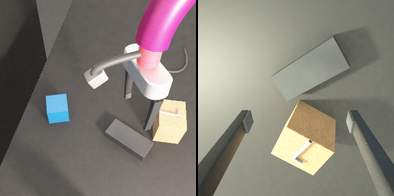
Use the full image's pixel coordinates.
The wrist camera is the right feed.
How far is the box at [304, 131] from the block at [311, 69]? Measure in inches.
roughly 3.7 inches
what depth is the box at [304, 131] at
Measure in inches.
Depth: 8.9 inches.
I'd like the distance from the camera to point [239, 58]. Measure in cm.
28.3 centimeters from the camera.
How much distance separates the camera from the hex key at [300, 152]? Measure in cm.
It's roughly 22.8 centimeters from the lens.
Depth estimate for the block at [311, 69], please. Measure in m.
0.229 meters, roughly.
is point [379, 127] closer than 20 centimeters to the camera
no
